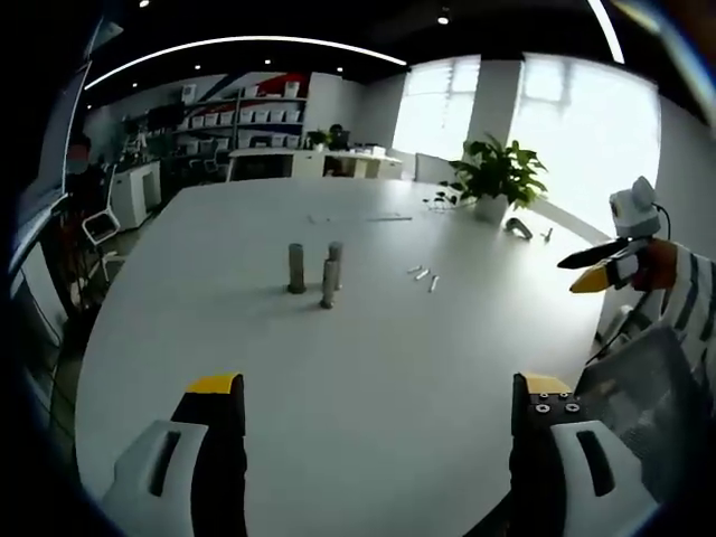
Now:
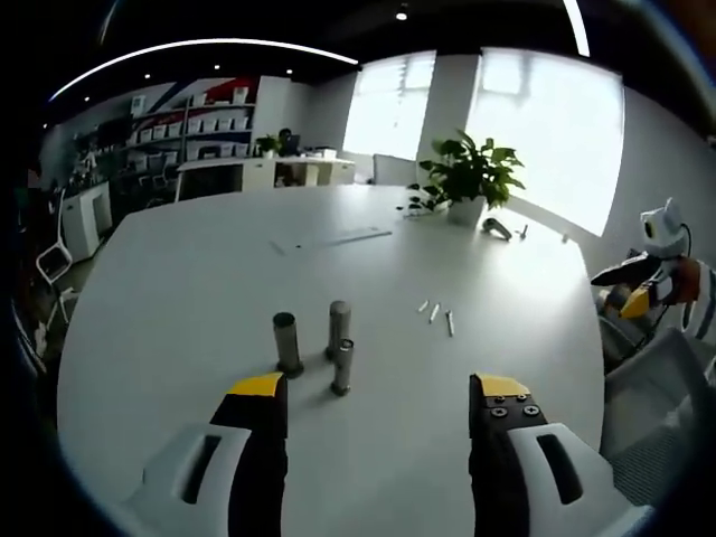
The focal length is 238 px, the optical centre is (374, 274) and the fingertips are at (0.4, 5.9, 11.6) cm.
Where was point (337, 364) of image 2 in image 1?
[325, 280]
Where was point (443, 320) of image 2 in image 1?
[428, 280]
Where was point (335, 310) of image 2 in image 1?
[331, 247]
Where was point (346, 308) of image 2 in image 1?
[340, 247]
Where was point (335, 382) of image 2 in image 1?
[323, 299]
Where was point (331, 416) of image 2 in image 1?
[314, 322]
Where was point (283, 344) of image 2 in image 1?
[293, 271]
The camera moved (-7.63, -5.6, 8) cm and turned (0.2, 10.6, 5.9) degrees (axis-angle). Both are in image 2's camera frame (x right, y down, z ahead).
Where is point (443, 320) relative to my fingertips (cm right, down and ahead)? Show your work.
Match in image 1: (428, 280)
Lens distortion: small
Corrected for the turn = (428, 280) rotated by (-0.2, -10.6, -5.9) degrees = (384, 277)
Shift in x = 384 - 443 = -59 px
Pixels from centre = 384 - 374 = 10 px
Depth = (focal length * move right - pixels from centre * move ahead) / shift = (238 * (-7.63) - 10 * 8) / (-59) = (-1815.94 - 80) / (-59) = -1895.94 / (-59) = 32.1 cm
Right of the camera ~ 9.7 cm
Down from the camera ~ 6.5 cm
Offset = (right, down, depth) - fingertips = (9.7, 6.5, 32.1) - (0.4, 5.9, 11.6) = (9.3, 0.6, 20.5) cm
Between the fingers? no
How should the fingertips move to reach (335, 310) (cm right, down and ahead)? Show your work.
Match in image 1: (331, 247)
Lens distortion: small
Corrected for the turn = (331, 247) rotated by (-0.2, -10.6, -5.9) degrees = (281, 254)
Shift in y = 254 - 310 = -56 px
Pixels from centre = 254 - 274 = -20 px
Depth = (focal length * move down - pixels from centre * move ahead) / shift = (238 * (-5.6) - (-20) * 8) / (-56) = (-1332.8 - (-160)) / (-56) = -1172.8 / (-56) = 20.9 cm
Right of the camera = (x - centre x) * depth / focal length = (335 - 374) * 20.9 / 238 = -3.4 cm
Down from the camera = (y - centre y) * depth / focal length = (310 - 274) * 20.9 / 238 = 3.2 cm
Offset = (right, down, depth) - fingertips = (-3.4, 3.2, 20.9) - (0.4, 5.9, 11.6) = (-3.8, -2.7, 9.3) cm
Between the fingers? no
